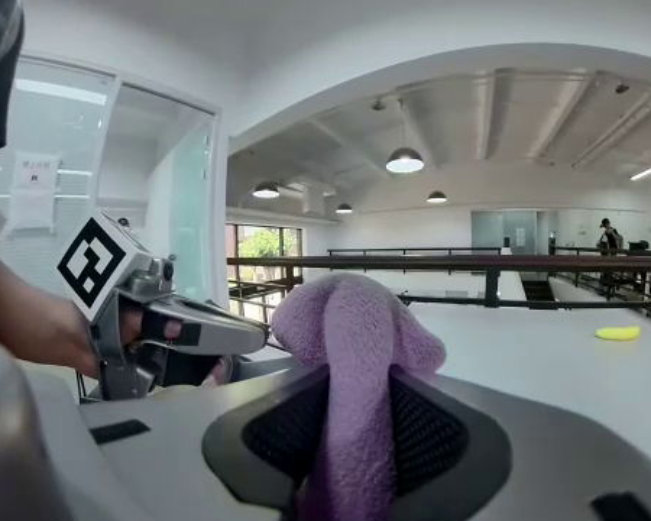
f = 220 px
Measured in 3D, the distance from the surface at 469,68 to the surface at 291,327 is 1.76 metres.
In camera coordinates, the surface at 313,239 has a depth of 7.44 metres.
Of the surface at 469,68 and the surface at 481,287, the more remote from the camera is the surface at 481,287.
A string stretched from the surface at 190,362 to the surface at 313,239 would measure 7.28 metres.
